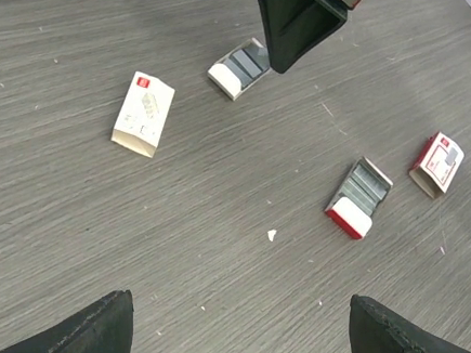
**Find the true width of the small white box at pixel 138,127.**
3.0 cm

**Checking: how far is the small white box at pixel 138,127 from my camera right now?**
31.6 cm

